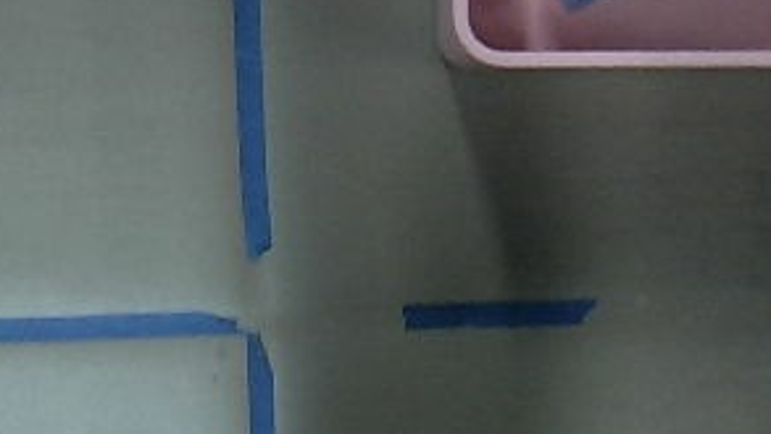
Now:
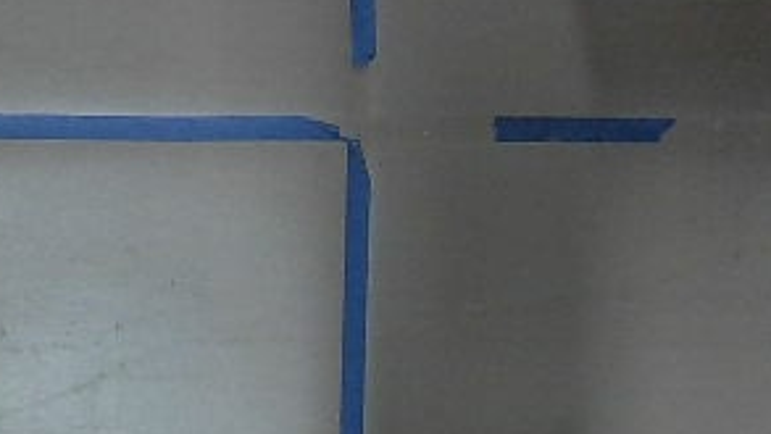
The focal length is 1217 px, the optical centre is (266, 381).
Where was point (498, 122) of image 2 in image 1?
[407, 310]
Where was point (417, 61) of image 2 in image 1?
[317, 249]
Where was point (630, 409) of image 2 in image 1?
out of view
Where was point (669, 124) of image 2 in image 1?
[591, 306]
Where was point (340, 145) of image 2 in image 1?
[239, 340]
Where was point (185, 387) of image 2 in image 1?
out of view
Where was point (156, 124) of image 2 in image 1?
[41, 324]
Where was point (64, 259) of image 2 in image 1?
out of view
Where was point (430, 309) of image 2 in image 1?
out of view
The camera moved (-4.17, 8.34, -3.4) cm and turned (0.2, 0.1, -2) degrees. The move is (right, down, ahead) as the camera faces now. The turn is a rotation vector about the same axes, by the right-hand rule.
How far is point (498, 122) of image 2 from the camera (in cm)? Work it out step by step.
In image 1: (407, 310)
Lens distortion: small
With the camera's turn undone = (407, 310) rotated by (-0.2, -0.1, 2) degrees = (407, 319)
Parallax in y = 319 - 122 = 197 px
Pixels from centre = 319 - 381 = -62 px
Depth = (focal length · move down - pixels from centre · move ahead) / parallax = (1217 · 8.34 - (-62) · (-3.4)) / 197 = (10149.78 - 210.8) / 197 = 9938.98 / 197 = 50.5 cm
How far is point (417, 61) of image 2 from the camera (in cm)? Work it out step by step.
In image 1: (317, 249)
Lens distortion: small
With the camera's turn undone = (317, 249) rotated by (-0.2, -0.1, 2) degrees = (319, 255)
Parallax in y = 255 - 61 = 194 px
Pixels from centre = 255 - 381 = -126 px
Depth = (focal length · move down - pixels from centre · move ahead) / parallax = (1217 · 8.34 - (-126) · (-3.4)) / 194 = (10149.78 - 428.4) / 194 = 9721.38 / 194 = 50.1 cm
